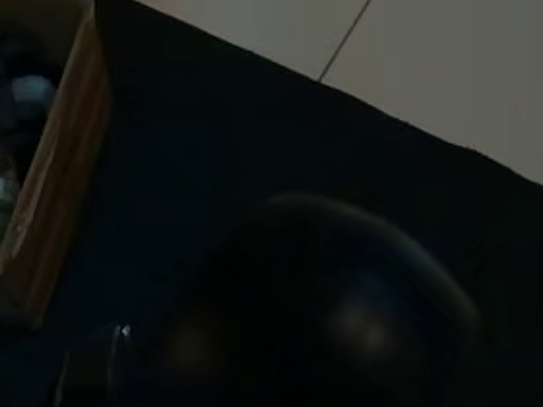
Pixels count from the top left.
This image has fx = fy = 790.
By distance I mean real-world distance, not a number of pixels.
Say how far point (332, 316) is from point (429, 111).
approx. 0.722 meters
How much is the distance from point (528, 214) to point (128, 173)?
approx. 0.353 meters
For this image, is the camera closer to point (297, 103) or not, when compared with point (383, 382)?
no
closer to camera: point (528, 214) or point (332, 316)?
point (332, 316)
Could you estimate how far point (128, 173) is from the camera?
approx. 0.720 meters
